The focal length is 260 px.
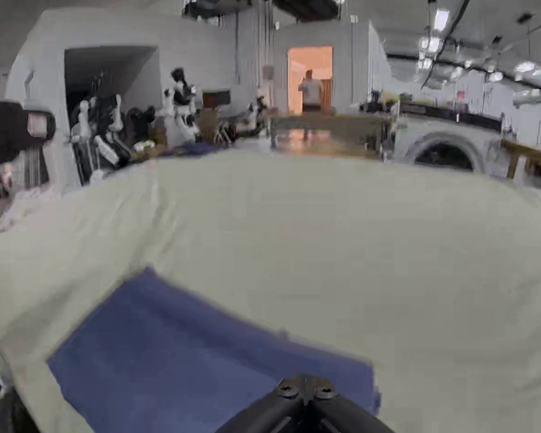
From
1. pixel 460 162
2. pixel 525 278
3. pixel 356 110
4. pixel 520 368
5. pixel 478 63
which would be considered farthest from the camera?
pixel 478 63

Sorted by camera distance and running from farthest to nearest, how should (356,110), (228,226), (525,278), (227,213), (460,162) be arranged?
(356,110) > (460,162) > (227,213) > (228,226) > (525,278)

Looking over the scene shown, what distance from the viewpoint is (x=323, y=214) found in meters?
0.432

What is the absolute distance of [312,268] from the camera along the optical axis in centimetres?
29.1

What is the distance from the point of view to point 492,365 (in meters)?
0.136

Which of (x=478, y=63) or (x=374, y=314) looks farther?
(x=478, y=63)

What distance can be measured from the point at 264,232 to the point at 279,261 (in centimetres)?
8.2

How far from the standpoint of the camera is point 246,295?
25.5 centimetres

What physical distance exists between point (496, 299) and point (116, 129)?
3.567 m

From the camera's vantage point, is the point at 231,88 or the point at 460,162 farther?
the point at 231,88

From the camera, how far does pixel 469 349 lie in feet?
0.516

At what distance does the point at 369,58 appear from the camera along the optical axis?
5.152 meters

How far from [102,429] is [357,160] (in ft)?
3.089

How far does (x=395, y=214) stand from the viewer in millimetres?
424

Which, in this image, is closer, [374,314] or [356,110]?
[374,314]

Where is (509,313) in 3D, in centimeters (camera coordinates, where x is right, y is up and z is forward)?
(25.1, -9.2, 18.2)

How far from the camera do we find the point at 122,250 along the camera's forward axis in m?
0.368

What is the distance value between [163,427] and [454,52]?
8689 mm

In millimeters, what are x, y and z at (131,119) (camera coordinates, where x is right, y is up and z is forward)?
(-2580, 1850, 4275)

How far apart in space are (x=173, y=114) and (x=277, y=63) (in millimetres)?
3673

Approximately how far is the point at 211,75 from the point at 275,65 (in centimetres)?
165.5

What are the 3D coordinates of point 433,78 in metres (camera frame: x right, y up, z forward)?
(4.403, 4.199, 5.904)

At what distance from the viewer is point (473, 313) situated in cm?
19.3
